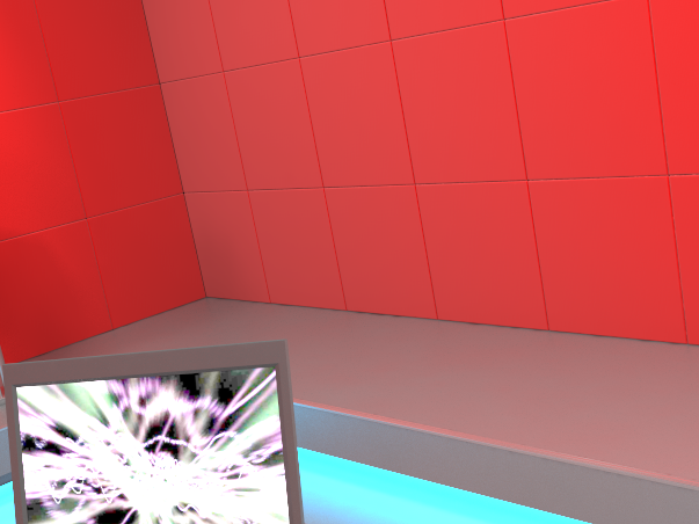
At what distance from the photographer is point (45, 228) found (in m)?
4.30

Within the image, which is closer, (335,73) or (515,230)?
(515,230)

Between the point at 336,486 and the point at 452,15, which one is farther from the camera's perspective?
the point at 452,15

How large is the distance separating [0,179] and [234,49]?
42.4 inches

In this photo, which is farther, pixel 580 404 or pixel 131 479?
pixel 580 404

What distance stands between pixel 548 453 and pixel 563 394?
39cm

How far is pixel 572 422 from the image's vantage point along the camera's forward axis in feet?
8.38

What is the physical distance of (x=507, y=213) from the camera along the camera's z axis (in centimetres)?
334

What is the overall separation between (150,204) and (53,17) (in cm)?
89

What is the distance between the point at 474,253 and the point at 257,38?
1.28 m

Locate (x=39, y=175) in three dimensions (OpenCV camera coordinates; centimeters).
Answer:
(-128, -36, 428)

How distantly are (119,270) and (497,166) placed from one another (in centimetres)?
195

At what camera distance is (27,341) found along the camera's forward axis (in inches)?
168

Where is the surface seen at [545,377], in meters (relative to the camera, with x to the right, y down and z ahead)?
(0.56, 0.33, 2.91)

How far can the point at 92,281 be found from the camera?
4.45 m

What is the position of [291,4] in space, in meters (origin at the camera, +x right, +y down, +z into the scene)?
(-0.21, -0.96, 3.84)

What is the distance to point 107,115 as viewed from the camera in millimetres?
4473

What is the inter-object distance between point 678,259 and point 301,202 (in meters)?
1.66

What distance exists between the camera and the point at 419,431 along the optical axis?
2.71m

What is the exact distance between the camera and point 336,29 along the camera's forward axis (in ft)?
12.1

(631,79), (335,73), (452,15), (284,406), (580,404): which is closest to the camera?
(284,406)

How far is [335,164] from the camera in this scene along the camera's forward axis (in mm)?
3900

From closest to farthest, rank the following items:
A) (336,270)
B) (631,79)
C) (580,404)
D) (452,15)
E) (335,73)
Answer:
(580,404) → (631,79) → (452,15) → (335,73) → (336,270)
